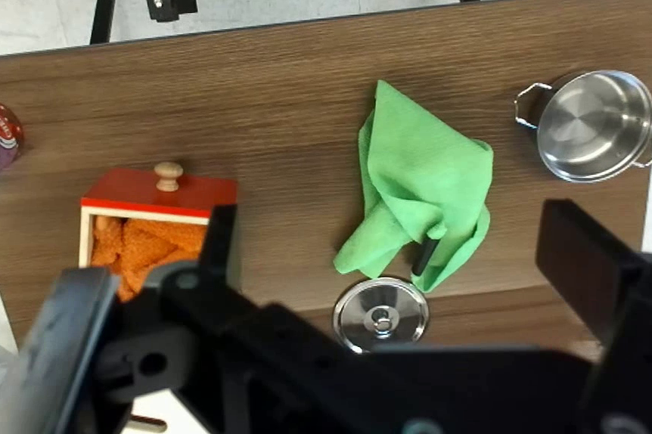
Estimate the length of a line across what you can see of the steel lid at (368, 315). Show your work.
Real size ≈ 9.7 cm
Edges: (332, 323), (426, 303)
Apparent size = sqrt((426 - 332)^2 + (323 - 303)^2) = 96 px
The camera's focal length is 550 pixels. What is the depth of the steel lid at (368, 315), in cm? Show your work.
Depth = focal length * real size / apparent size = 550 * 9.7 / 96 = 55.6 cm
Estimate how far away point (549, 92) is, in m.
0.477
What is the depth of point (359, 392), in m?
0.082
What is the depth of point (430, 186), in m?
0.456
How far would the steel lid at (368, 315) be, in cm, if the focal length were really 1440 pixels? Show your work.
Depth = focal length * real size / apparent size = 1440 * 9.7 / 96 = 145.5 cm
